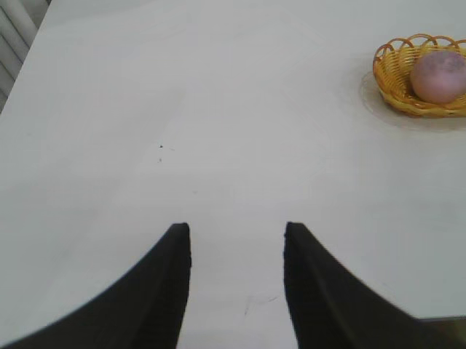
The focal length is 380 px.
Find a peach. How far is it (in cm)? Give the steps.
Location: (438, 75)
Edge pixels: (437, 51), (437, 103)
Size in pixels = 103 - 51 = 52 px
Physical size ≈ 5.8 cm
Depth = focal length * physical size / size in pixels = 380 * 5.8 / 52 = 42.4 cm
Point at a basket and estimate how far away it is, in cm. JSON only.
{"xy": [392, 86], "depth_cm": 44.5}
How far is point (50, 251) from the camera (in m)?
0.346
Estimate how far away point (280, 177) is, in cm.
39.5
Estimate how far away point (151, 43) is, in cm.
52.0
